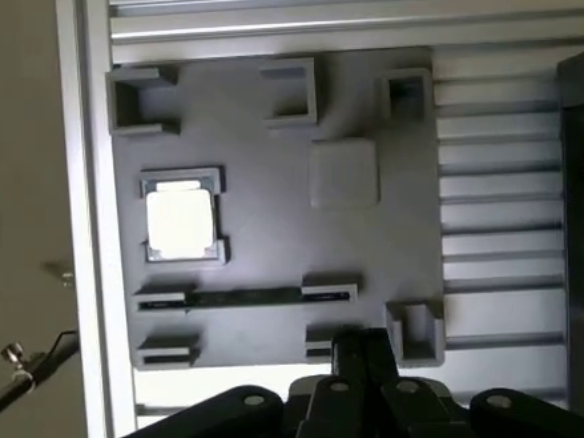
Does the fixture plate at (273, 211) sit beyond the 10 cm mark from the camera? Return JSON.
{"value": true}
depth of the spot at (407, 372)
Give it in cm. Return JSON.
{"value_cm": 36.1}
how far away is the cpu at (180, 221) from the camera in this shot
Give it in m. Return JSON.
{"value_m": 0.335}
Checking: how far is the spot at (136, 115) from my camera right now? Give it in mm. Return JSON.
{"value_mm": 338}
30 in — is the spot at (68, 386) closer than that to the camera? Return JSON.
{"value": false}
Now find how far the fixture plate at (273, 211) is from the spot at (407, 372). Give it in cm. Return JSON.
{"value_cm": 14.3}
